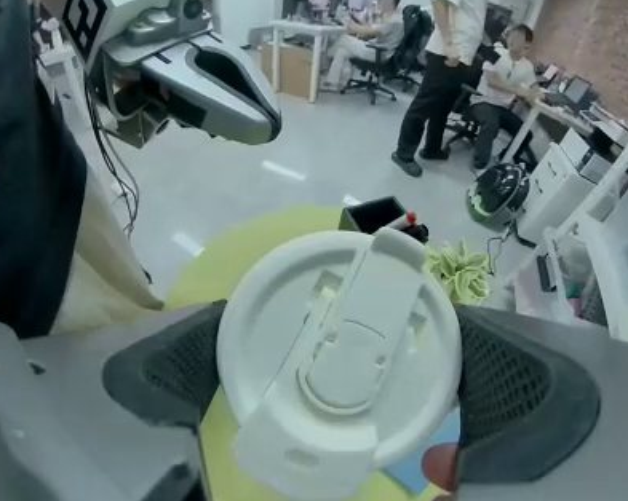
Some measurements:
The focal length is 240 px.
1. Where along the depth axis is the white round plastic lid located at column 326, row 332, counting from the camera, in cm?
7.5
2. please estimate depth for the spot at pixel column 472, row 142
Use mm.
1973
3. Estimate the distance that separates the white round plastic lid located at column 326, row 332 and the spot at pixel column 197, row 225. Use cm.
136.8
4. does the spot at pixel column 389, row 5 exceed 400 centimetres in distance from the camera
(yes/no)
no
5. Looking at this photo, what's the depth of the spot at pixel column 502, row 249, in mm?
1271
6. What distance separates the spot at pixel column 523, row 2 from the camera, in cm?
169.4
